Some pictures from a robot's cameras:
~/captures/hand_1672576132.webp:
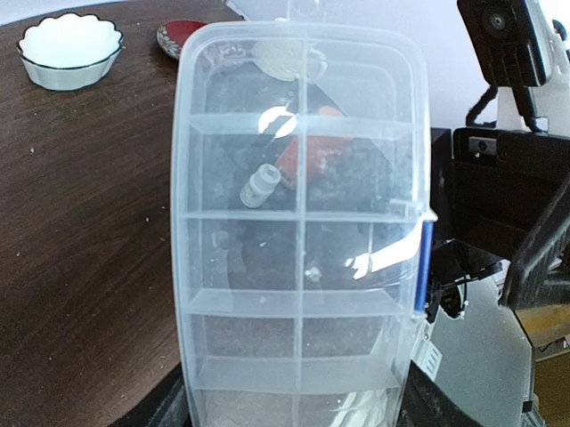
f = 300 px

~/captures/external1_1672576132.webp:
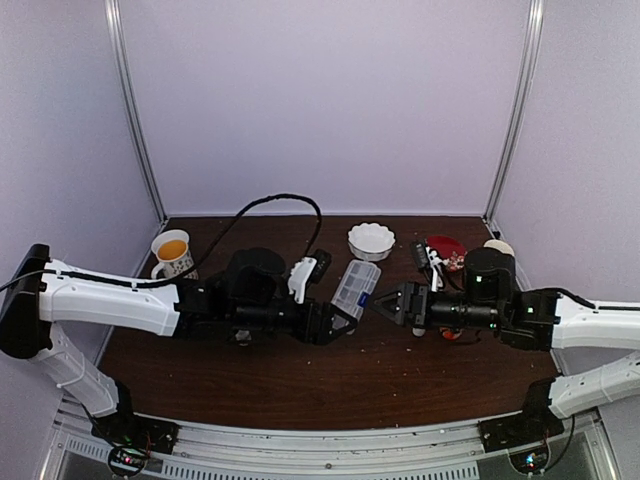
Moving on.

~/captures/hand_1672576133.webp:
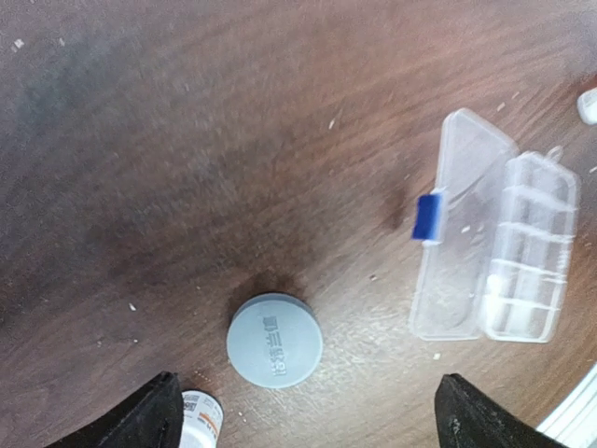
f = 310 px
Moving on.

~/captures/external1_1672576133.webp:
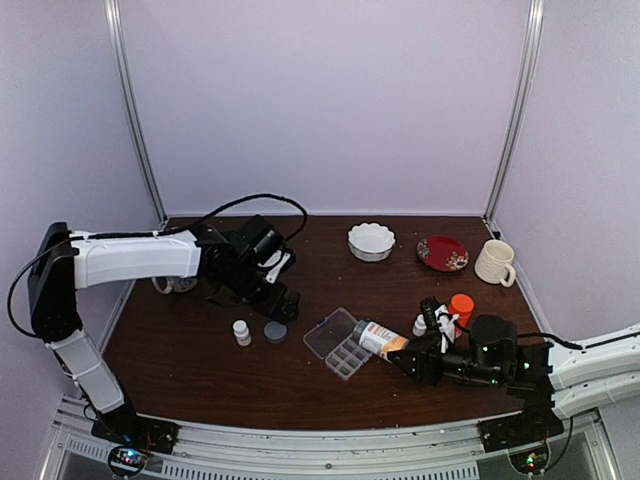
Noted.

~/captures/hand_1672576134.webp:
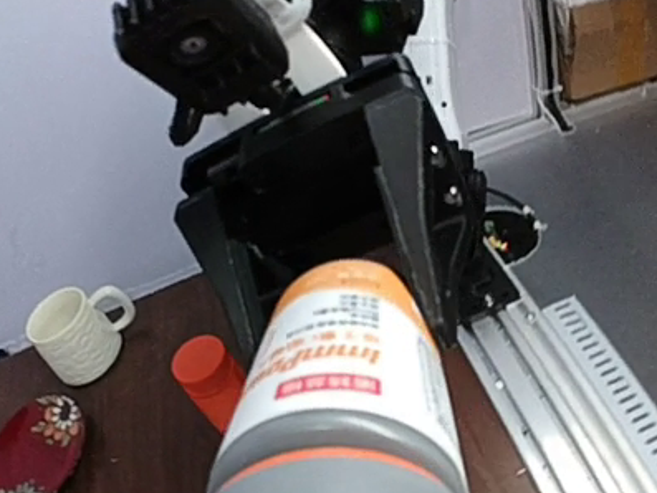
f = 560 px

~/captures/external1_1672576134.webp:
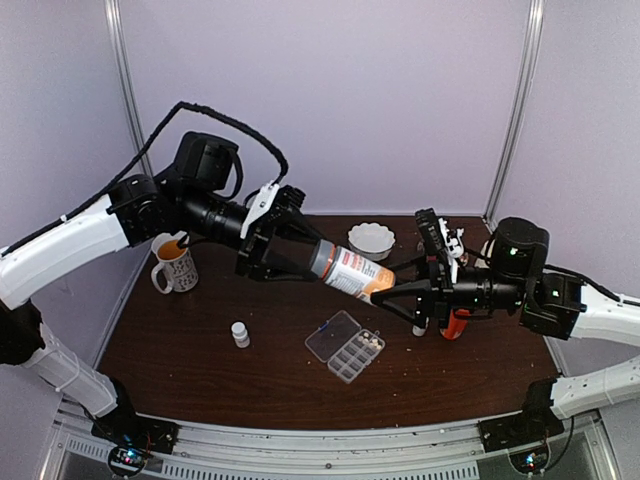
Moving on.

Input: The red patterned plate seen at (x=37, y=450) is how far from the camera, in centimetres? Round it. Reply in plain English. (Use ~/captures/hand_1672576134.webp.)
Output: Roughly 57 cm.
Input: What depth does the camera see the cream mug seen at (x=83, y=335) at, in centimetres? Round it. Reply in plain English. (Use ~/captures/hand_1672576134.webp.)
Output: Roughly 61 cm.
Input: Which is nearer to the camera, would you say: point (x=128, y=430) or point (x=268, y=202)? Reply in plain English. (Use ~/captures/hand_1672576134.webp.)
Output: The nearer one is point (x=268, y=202).
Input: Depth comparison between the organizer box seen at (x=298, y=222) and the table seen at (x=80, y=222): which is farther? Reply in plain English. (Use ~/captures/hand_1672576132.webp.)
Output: The table sits farther back.
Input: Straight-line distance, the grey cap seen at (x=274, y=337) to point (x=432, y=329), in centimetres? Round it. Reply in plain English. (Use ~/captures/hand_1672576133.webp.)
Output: About 10 cm.
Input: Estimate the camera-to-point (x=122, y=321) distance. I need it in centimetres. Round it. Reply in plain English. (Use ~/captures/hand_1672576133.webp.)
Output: 17 cm, roughly.
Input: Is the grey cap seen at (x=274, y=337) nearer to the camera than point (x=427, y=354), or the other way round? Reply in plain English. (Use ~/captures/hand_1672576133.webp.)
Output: Looks like the grey cap seen at (x=274, y=337).
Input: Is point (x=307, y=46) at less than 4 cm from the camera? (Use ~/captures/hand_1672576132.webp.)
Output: No.
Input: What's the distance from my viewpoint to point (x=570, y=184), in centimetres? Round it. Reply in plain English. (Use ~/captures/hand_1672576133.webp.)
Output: Close to 19 cm.
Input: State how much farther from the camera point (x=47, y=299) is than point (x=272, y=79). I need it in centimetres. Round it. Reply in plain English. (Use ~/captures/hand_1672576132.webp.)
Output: 12 cm farther.
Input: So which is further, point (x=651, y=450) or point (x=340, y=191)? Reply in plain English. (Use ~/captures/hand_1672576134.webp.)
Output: Point (x=651, y=450) is more distant.
